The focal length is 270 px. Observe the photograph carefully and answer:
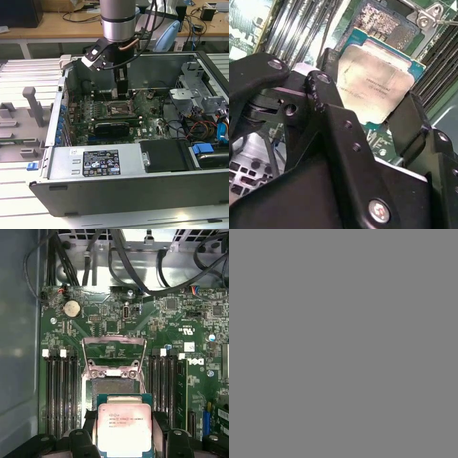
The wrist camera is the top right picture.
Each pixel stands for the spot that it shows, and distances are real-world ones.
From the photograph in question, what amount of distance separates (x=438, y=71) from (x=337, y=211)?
7.49 inches

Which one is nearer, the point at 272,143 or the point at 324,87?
the point at 324,87

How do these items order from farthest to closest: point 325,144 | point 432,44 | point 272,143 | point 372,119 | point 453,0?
point 272,143, point 432,44, point 453,0, point 372,119, point 325,144

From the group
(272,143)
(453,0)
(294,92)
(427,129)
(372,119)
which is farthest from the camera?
(272,143)

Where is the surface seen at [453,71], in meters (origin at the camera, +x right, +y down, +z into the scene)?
(0.096, -0.038, 0.226)

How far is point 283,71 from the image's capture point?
4.21 inches

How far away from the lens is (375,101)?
0.509ft

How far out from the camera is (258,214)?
59 mm

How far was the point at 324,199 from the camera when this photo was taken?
7.0 cm

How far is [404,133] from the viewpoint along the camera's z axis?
14.1 centimetres

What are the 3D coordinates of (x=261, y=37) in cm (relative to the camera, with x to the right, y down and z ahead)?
(-6.6, -6.1, 20.9)

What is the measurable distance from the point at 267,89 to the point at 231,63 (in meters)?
0.02

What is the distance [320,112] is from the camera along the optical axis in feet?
0.31

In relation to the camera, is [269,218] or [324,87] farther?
[324,87]

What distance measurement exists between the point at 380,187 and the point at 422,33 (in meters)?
0.17

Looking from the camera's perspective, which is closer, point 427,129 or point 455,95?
point 427,129

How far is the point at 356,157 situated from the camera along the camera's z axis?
3.04 inches

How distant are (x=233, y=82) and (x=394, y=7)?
149mm

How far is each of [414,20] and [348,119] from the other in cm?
14.2

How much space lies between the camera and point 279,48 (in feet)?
0.72

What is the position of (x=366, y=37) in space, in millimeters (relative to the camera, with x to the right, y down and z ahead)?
(12, -40, 134)

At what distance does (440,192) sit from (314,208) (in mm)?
42

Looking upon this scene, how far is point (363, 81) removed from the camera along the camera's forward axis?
0.15m
